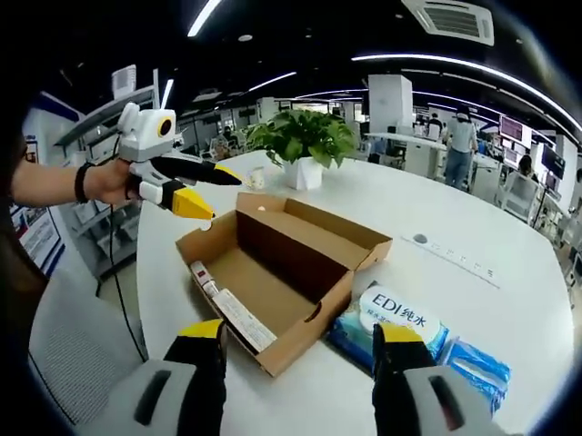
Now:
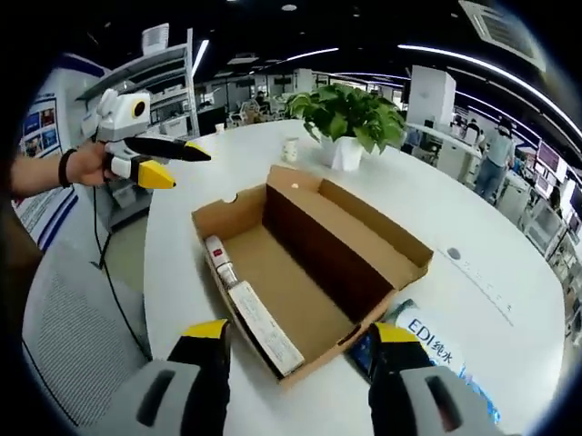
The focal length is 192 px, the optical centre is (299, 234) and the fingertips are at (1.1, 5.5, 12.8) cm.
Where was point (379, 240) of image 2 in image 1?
[340, 239]
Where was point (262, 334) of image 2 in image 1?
[242, 326]
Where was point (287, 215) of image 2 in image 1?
[258, 234]
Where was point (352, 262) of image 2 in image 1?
[314, 260]
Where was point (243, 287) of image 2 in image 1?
[223, 293]
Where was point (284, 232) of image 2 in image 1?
[256, 250]
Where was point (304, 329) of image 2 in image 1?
[276, 316]
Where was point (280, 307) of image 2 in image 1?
[256, 303]
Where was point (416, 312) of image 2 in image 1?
[381, 289]
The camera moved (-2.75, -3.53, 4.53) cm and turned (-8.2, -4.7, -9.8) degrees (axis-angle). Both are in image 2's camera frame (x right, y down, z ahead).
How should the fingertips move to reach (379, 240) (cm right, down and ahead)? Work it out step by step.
Same point in image 1: (340, 239)
Lens distortion: too large to triangulate
Estimated depth ≈ 33.4 cm
Right of the camera ≈ 14.8 cm
Down from the camera ≈ 1.0 cm
Offset = (right, down, depth) − fingertips = (14.8, 1.0, 33.4) − (1.1, 5.5, 12.8) = (13.7, -4.5, 20.6) cm
If I closed now, would that point be between the fingertips? no
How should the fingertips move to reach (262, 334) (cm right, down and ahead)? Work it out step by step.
Same point in image 1: (242, 326)
Lens distortion: significant, but it mostly cancels in the depth
Corrected for the turn = (242, 326) rotated by (8.2, 4.7, 9.8) degrees = (250, 284)
Shift in y = 284 − 334 = -50 px
Pixels from centre = 284 − 234 = 50 px
Depth = (focal length × move down − pixels from centre × move ahead) ÷ shift = (192 × (-3.53) − 50 × 4.53) ÷ (-50) = (-677.76 − 226.5) ÷ (-50) = -904.26 ÷ (-50) = 18.1 cm
Right of the camera ≈ -4.0 cm
Down from the camera ≈ 10.6 cm
Offset = (right, down, depth) − fingertips = (-4.0, 10.6, 18.1) − (1.1, 5.5, 12.8) = (-5.1, 5.1, 5.3) cm
If I closed now, would that point be between the fingertips? no
